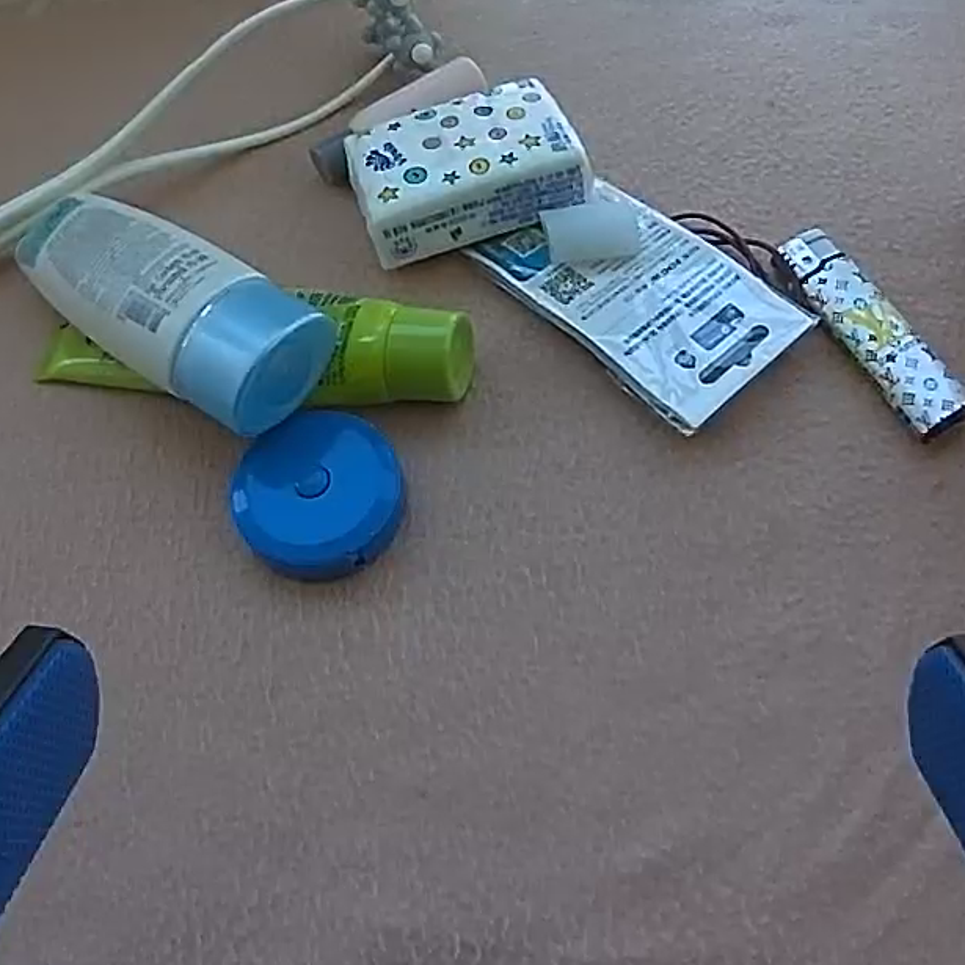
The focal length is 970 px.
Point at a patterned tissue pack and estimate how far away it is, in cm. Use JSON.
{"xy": [473, 168], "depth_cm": 31.1}
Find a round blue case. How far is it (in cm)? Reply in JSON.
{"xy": [319, 495], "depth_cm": 26.5}
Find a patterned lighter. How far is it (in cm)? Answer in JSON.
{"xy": [881, 341], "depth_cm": 28.2}
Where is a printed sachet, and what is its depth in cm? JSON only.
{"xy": [653, 314], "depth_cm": 29.4}
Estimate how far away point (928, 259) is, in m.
0.313
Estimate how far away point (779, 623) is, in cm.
24.5
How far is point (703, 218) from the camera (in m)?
0.326
